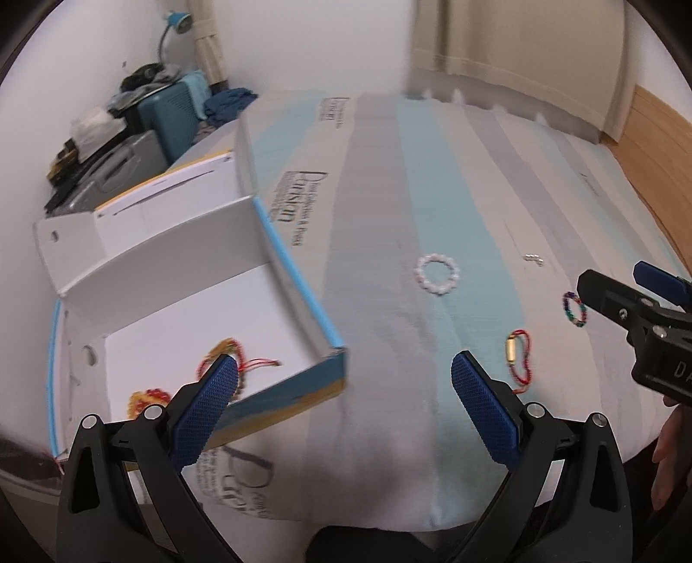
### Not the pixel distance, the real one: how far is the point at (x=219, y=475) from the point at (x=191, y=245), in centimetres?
Approx. 28.7 centimetres

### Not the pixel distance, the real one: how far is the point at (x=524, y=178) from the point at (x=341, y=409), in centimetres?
Approx. 76.4 centimetres

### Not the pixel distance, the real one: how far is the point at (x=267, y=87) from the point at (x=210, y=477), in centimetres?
Approx. 135.7 centimetres

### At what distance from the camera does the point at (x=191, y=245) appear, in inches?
Approx. 12.0 inches

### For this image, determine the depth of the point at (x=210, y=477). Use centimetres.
Approx. 21.8 centimetres

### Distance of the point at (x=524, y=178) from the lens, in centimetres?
Approx. 59.8 centimetres

